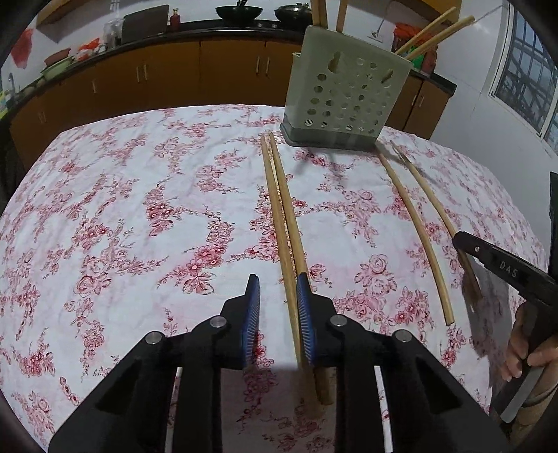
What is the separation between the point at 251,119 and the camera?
0.908 ft

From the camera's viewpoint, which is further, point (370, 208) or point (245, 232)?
point (370, 208)

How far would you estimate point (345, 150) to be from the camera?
0.856 ft

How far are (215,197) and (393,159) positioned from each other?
25.4 cm

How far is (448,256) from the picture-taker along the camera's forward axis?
17.3 cm

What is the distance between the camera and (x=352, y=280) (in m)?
0.145

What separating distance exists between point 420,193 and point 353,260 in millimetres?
164

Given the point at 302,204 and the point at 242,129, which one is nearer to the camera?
the point at 302,204

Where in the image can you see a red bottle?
(175,18)

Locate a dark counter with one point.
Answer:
[209,25]

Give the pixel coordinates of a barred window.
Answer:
(523, 80)

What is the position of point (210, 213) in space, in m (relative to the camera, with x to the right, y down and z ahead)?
(-0.053, -0.010, 0.164)

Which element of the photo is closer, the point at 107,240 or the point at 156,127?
the point at 107,240

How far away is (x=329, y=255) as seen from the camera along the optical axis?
156mm

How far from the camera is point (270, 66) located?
3.397 feet

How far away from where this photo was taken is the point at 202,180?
187 mm

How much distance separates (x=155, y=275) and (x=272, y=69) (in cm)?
135.2

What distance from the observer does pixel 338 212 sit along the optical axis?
18.5 centimetres

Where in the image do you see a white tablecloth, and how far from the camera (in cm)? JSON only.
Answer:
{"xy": [139, 208], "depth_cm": 15.6}

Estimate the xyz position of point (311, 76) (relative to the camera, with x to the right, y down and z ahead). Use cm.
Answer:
(3.3, -15.1, 17.7)

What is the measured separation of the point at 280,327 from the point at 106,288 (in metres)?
0.123
